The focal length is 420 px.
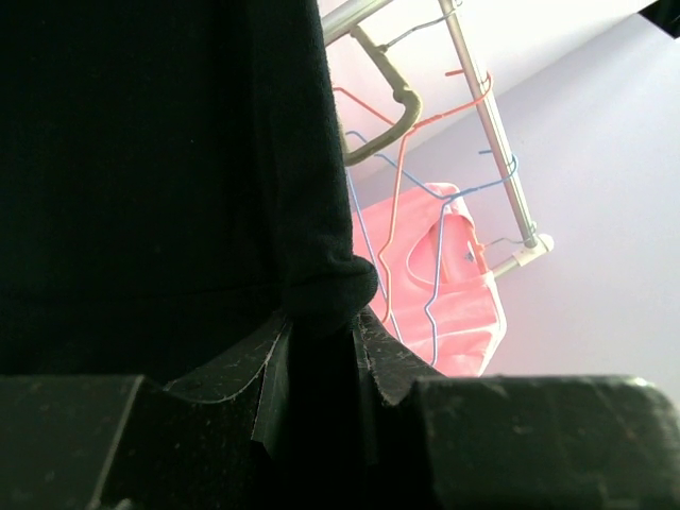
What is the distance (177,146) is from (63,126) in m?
0.051

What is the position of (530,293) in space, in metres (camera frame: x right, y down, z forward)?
(0.316, 0.055, 0.698)

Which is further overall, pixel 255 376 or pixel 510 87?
pixel 510 87

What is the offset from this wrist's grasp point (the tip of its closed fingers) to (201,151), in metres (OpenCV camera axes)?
(-0.046, -0.056, 0.002)

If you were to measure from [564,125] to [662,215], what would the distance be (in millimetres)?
238

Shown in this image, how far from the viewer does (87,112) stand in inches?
6.31

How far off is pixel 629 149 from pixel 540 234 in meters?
0.248

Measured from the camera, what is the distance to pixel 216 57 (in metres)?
0.152

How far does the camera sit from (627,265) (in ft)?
2.158

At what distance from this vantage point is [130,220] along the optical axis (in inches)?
6.24

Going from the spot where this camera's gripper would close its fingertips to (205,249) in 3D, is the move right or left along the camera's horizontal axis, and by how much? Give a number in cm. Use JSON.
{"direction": "left", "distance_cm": 4.5}

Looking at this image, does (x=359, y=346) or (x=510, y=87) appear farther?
(x=510, y=87)

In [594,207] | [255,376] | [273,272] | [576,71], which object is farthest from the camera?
[576,71]

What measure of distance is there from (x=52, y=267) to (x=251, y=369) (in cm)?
12.7

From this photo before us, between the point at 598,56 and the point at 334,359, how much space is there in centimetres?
96.4

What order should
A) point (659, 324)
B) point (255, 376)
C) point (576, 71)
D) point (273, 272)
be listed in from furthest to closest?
point (576, 71)
point (659, 324)
point (273, 272)
point (255, 376)

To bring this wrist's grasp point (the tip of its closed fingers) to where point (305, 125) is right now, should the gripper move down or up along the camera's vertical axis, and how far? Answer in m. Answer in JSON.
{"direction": "up", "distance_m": 0.054}

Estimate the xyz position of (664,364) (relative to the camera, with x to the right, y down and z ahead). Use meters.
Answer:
(0.473, 0.153, 0.604)

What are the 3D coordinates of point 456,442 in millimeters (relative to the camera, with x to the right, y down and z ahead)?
(8, 13, 31)

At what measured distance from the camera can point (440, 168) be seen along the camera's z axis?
2.819 feet

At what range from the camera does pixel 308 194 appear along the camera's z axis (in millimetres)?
114

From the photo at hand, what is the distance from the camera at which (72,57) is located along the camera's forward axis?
159 millimetres

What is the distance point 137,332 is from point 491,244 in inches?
26.02

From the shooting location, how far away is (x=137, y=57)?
15.5 centimetres

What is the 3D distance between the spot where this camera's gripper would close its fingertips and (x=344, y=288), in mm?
41

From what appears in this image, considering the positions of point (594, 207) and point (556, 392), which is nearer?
point (556, 392)

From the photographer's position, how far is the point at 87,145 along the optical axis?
16.1cm
